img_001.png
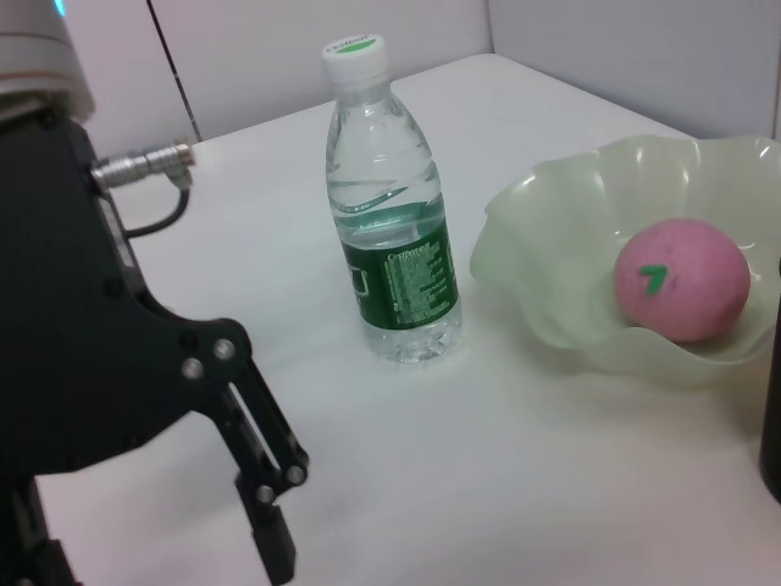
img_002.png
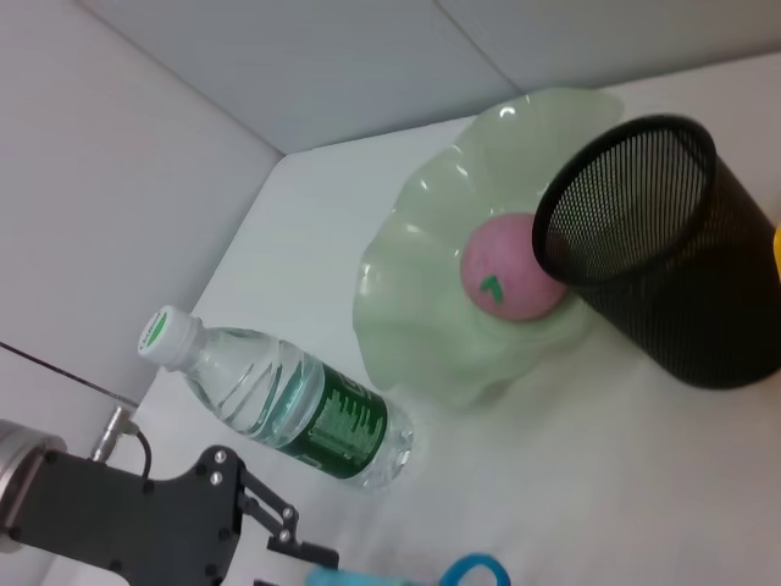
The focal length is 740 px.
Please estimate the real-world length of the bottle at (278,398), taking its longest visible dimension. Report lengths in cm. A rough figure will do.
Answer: 18 centimetres
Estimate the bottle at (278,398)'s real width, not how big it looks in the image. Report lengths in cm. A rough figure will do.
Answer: 6 centimetres
